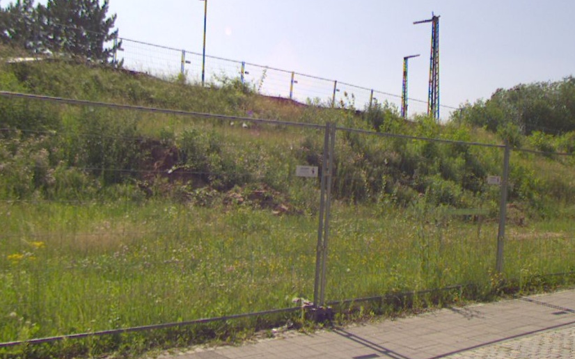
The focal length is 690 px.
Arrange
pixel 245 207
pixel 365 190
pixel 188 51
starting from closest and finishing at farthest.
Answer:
pixel 245 207, pixel 365 190, pixel 188 51

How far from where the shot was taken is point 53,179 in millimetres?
14379

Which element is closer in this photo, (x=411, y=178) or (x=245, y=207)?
(x=245, y=207)

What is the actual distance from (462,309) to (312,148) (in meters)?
14.7

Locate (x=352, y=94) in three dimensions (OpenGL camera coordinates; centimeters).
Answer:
(235, 301, -2543)

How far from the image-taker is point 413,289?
798 centimetres

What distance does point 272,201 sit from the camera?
17.6 metres

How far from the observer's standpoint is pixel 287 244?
11.7m

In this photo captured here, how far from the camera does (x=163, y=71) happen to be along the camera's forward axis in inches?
1188

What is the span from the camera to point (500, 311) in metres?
8.05

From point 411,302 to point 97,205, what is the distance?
7582mm

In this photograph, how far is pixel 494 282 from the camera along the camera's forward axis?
900 cm

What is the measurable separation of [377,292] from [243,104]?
23860mm

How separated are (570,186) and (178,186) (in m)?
23.3

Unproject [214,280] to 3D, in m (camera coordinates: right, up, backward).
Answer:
(-0.84, -1.12, -7.93)

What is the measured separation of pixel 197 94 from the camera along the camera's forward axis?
29.4 metres

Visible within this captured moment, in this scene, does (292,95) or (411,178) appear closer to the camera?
(411,178)

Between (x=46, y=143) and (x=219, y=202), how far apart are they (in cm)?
417

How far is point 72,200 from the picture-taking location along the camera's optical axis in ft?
46.8

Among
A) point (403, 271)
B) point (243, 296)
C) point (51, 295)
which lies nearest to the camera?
point (51, 295)

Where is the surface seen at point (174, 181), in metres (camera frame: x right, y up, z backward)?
(-3.07, -0.06, -18.56)

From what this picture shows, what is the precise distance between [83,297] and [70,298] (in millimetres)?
120

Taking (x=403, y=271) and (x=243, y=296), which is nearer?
(x=243, y=296)
